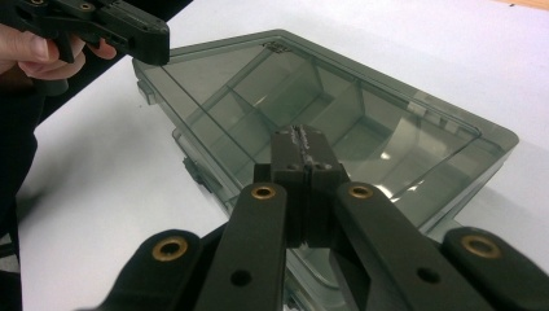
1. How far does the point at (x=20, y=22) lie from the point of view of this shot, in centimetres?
Around 16.5 cm
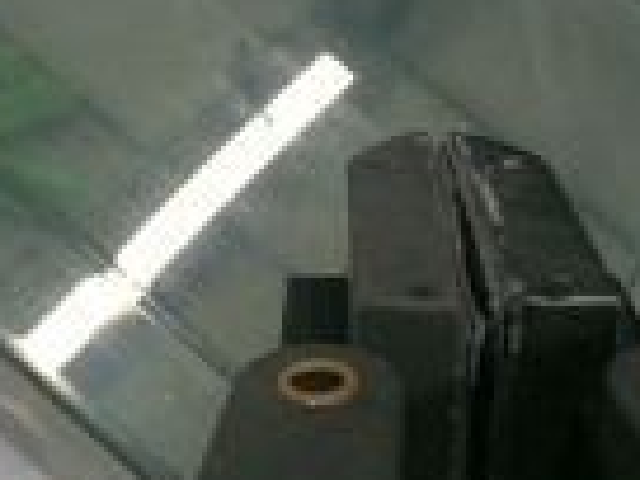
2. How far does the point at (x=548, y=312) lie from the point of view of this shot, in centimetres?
Around 7.9 cm
